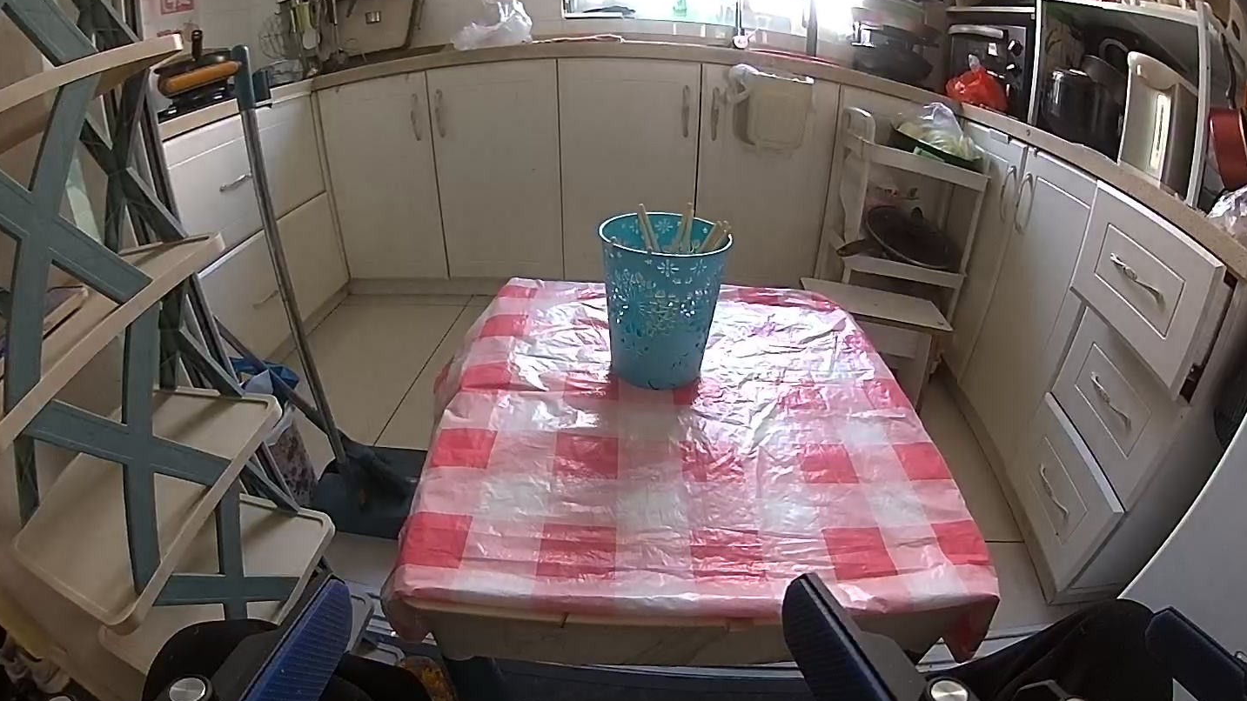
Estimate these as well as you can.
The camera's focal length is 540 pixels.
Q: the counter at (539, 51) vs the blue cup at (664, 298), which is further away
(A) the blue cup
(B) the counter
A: (B) the counter
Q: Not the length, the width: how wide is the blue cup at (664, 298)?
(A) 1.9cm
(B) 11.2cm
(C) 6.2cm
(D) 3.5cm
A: (B) 11.2cm
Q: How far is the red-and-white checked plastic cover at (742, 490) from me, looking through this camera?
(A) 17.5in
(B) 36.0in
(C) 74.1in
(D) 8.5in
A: (A) 17.5in
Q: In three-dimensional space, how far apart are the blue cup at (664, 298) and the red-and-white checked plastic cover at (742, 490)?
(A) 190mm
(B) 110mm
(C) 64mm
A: (A) 190mm
